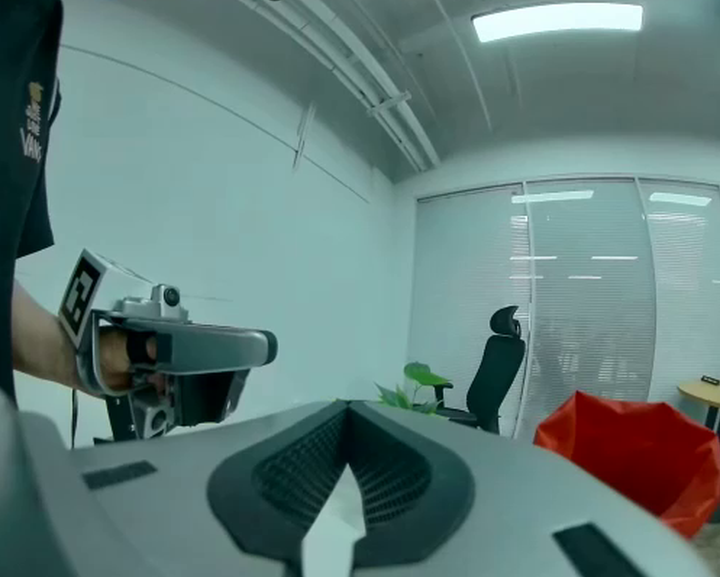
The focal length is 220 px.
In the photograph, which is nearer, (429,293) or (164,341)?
(164,341)

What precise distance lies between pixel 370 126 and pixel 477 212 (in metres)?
1.511

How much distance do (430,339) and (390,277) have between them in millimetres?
776

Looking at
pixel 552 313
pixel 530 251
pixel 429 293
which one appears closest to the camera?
pixel 552 313

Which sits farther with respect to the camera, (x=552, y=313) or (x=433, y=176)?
(x=433, y=176)

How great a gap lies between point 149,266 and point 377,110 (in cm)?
187.5

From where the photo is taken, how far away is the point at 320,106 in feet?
5.168

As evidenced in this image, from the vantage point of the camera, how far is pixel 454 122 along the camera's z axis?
83.20 inches

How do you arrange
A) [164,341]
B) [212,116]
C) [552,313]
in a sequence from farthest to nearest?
[552,313] > [212,116] > [164,341]

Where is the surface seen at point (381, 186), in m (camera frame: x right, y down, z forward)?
(0.242, -1.122, 2.275)

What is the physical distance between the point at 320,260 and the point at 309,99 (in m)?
1.384

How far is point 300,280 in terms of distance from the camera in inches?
56.13

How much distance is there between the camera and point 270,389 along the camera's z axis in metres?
1.203

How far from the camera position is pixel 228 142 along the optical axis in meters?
1.013

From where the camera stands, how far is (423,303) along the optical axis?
211.4 centimetres

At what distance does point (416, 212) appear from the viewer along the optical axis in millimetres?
2286

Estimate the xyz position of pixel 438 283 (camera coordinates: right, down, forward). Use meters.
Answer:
(0.760, -0.052, 2.059)

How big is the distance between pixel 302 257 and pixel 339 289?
421 mm

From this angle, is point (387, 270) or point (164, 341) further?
point (387, 270)

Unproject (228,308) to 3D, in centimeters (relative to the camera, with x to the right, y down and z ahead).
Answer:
(-69.8, 10.1, 104.3)

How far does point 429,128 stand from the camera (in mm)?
2283

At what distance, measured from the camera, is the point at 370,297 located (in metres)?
2.036

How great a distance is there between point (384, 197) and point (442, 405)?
207.8cm
